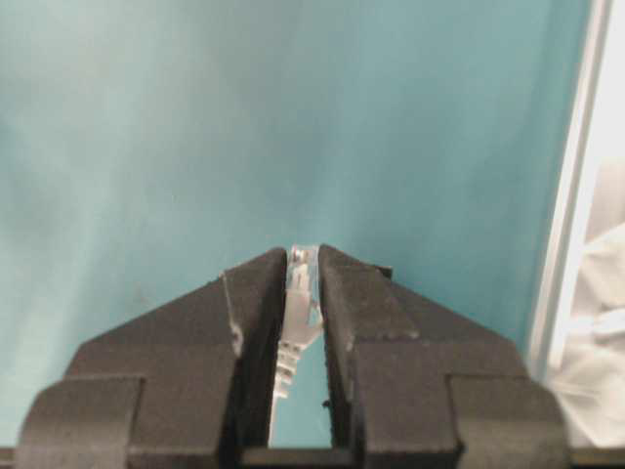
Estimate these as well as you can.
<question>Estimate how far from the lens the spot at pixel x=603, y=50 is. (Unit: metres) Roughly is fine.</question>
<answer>0.17 m</answer>
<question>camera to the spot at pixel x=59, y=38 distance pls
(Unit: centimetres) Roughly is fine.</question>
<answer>21 cm</answer>
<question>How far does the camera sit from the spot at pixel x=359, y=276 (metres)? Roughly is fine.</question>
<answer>0.12 m</answer>
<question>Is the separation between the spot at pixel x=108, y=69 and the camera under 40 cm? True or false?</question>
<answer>true</answer>
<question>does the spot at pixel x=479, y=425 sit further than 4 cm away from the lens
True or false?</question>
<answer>true</answer>
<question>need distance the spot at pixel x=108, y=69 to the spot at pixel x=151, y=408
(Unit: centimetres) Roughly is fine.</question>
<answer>17 cm</answer>
